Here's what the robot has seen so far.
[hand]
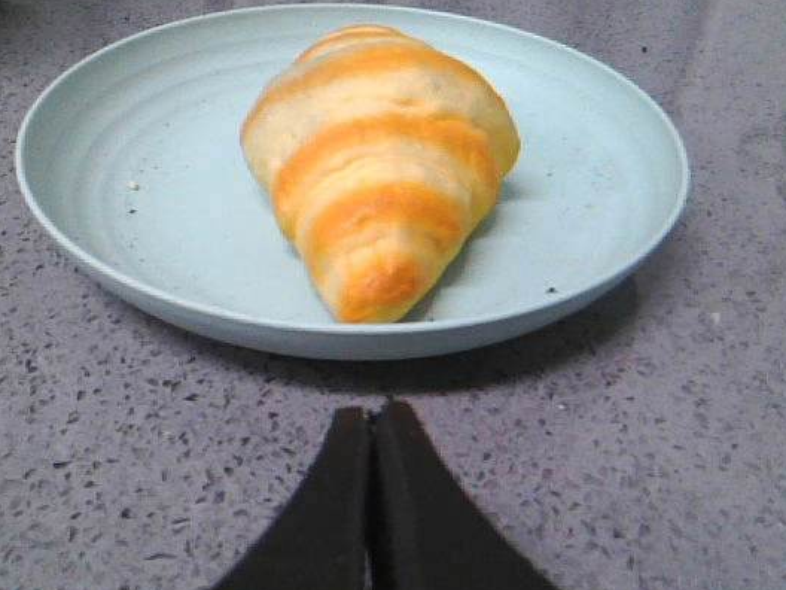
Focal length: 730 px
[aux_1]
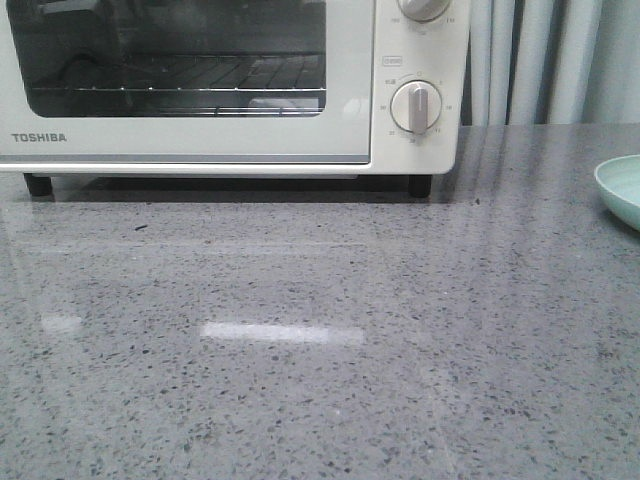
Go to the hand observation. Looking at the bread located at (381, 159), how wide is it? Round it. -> 3 inches
